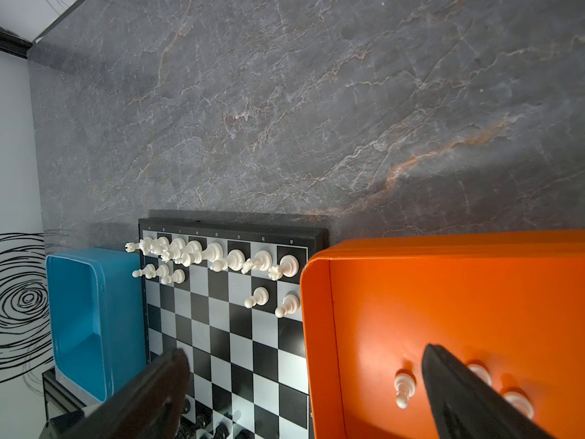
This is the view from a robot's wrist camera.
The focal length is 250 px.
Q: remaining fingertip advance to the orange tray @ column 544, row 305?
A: 4.9 cm
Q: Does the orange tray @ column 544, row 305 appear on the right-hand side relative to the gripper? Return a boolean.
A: True
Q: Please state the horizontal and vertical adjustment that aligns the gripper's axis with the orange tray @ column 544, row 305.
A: 15.0 cm to the right, 2.5 cm down
